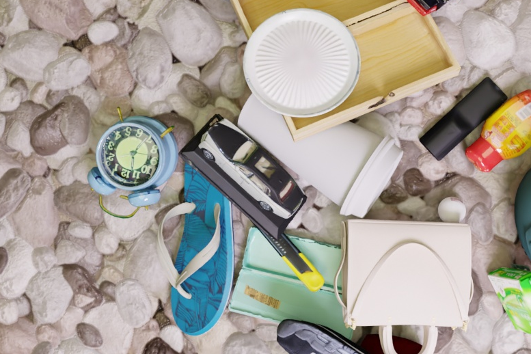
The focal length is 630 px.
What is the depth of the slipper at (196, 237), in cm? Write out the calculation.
Edge pixels: (201, 175), (192, 336)
Actual size across the view ≈ 23.7 cm
Size in pixels = √((201 - 192)² + (336 - 175)²) = 161 px
Distance from the camera = focal length · actual size / size in pixels = 630 · 23.7 / 161 = 92.7 cm
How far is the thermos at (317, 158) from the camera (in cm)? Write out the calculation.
Edge pixels: (240, 112), (387, 186)
Actual size across the view ≈ 23.7 cm
Size in pixels = √((387 - 240)² + (186 - 112)²) = 165 px
Distance from the camera = focal length · actual size / size in pixels = 630 · 23.7 / 165 = 90.5 cm
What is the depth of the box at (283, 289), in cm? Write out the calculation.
Edge pixels: (228, 303), (352, 331)
Actual size across the view ≈ 18.8 cm
Size in pixels = √((352 - 228)² + (331 - 303)²) = 127 px
Distance from the camera = focal length · actual size / size in pixels = 630 · 18.8 / 127 = 93.3 cm
